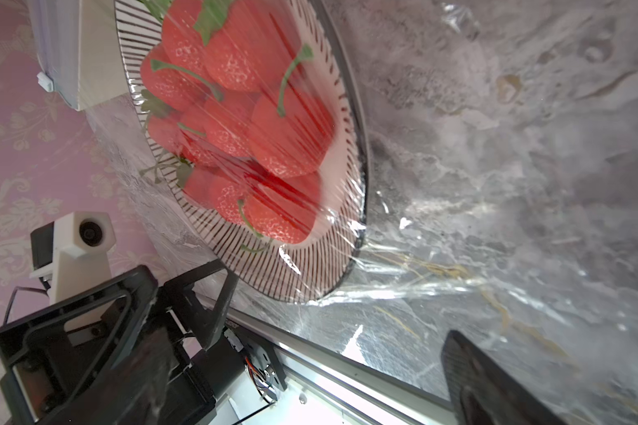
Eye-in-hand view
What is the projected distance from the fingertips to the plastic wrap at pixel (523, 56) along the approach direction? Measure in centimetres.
About 3 cm, forward only.
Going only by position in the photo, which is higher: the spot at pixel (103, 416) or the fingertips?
In the photo, the fingertips appear higher than the spot at pixel (103, 416).
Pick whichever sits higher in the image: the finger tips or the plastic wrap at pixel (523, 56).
In the image, the plastic wrap at pixel (523, 56) appears higher than the finger tips.
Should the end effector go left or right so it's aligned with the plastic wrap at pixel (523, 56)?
It's right for the plastic wrap at pixel (523, 56).
